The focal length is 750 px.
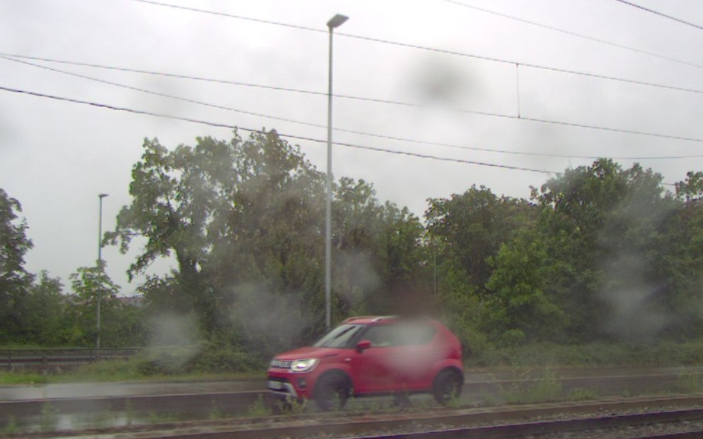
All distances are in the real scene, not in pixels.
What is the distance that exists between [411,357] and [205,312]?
103 feet

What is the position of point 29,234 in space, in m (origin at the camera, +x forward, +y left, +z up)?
(36.97, 16.00, -0.72)

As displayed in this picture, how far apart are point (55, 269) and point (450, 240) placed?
35.3m

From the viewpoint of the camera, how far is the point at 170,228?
140 feet

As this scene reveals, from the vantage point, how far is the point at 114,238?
45.1 metres

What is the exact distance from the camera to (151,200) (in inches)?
1884

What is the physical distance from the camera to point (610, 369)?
783 inches

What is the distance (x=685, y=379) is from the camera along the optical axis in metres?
14.7

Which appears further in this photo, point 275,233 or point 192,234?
point 192,234

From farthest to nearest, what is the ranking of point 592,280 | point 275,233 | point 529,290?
1. point 275,233
2. point 592,280
3. point 529,290

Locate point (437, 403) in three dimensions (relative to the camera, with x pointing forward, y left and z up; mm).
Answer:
(11238, -1316, -2708)

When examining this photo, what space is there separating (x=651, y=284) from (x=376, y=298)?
1292 inches

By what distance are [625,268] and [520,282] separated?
4243 mm

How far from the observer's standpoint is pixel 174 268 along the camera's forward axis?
50282 mm

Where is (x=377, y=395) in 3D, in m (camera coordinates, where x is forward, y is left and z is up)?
(11.06, -0.39, -2.55)

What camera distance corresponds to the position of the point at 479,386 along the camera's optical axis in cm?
1202

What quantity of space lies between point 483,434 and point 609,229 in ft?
57.8

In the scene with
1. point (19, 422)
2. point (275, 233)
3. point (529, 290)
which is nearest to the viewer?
point (19, 422)

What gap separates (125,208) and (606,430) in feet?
125

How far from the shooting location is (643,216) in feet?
79.7

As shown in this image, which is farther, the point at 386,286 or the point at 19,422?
the point at 386,286

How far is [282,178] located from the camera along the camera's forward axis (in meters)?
32.1

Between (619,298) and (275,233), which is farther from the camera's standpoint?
(275,233)
